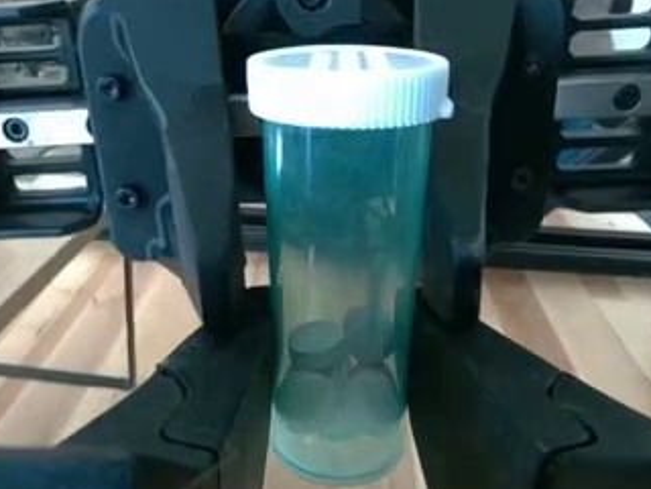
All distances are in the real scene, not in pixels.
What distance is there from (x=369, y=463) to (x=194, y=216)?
48 millimetres

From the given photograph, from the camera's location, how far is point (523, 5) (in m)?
0.139

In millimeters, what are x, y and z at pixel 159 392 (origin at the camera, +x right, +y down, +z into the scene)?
(-17, 15, 68)

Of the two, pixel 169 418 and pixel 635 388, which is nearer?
pixel 169 418

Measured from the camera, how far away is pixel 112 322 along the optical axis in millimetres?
533

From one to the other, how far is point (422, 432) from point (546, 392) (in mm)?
26

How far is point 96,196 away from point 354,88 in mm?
100

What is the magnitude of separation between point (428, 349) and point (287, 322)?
0.020 meters

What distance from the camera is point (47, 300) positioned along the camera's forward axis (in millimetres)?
557

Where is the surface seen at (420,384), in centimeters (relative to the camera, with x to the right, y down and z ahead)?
(1.3, 1.9, 9.4)

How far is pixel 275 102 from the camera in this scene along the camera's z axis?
8.3 cm

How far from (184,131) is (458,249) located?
53 mm

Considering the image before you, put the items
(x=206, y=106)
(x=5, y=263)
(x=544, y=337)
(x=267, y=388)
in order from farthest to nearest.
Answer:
(x=544, y=337)
(x=5, y=263)
(x=206, y=106)
(x=267, y=388)

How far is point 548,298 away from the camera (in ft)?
2.023

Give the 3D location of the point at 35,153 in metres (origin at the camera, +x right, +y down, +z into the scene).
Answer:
(-0.071, -0.022, 0.156)

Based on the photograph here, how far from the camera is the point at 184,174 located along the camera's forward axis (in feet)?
0.373

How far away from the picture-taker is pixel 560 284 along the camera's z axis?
2.113 feet

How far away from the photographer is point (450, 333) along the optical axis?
8.9 cm

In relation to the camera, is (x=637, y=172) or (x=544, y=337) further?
(x=544, y=337)

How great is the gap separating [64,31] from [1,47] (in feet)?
0.051

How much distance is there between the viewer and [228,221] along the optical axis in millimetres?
111

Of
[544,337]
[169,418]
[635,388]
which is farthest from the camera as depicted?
[544,337]

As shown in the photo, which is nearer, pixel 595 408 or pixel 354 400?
pixel 595 408
